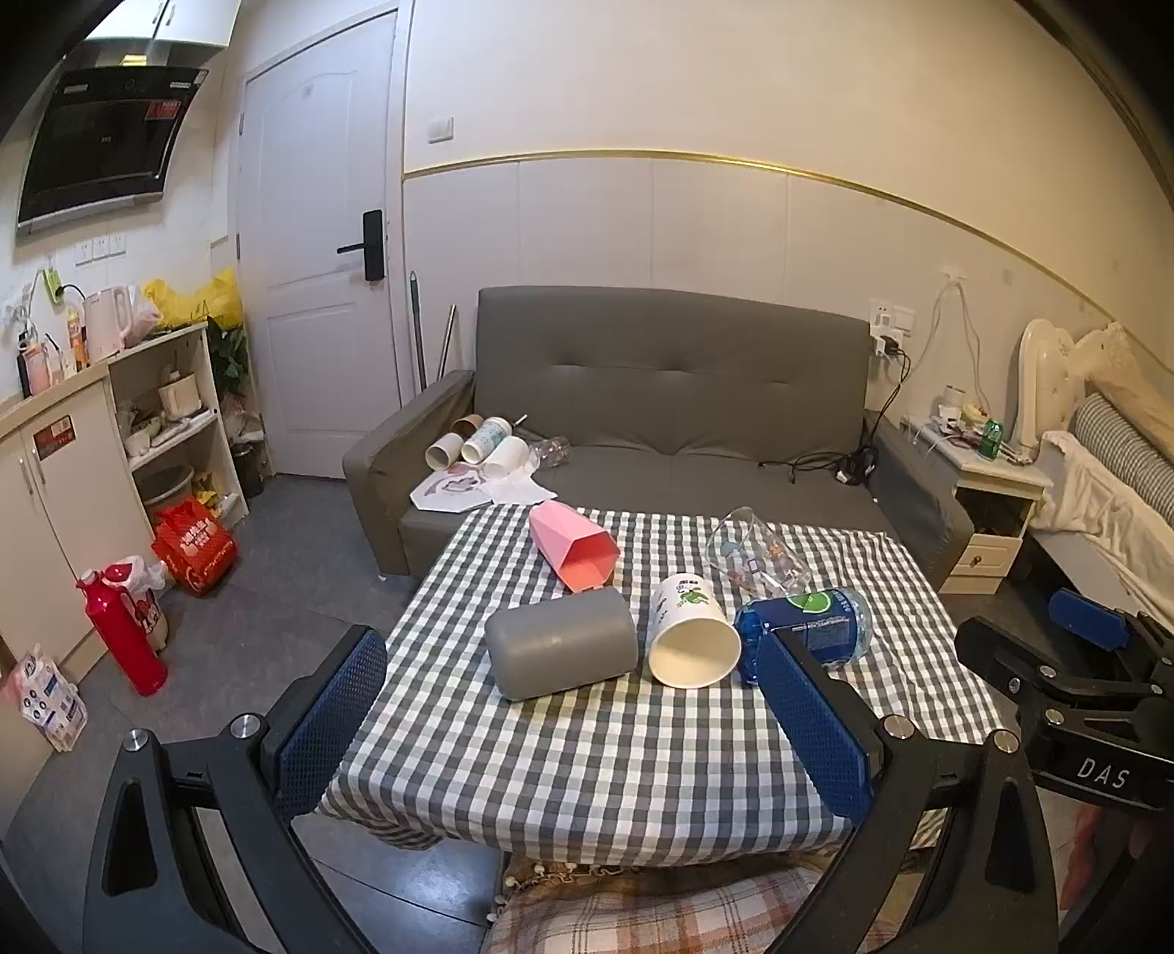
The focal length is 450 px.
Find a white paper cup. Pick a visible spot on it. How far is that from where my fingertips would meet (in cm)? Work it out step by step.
Where the fingertips would meet: at (568, 620), depth ≈ 13.1 cm
White paper cup: at (695, 647), depth ≈ 33.4 cm
Forward = object depth - fingertip depth = 33.4 - 13.1 = 20.3 cm
Right of the fingertips ≈ 9.9 cm
Down from the fingertips ≈ 7.9 cm
Total distance = √(forward² + right² + down²) = √(20.3² + 9.9² + 7.9²) = 23.9 cm
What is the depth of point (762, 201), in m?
1.009
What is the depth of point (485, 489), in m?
1.056
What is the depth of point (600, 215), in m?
1.130
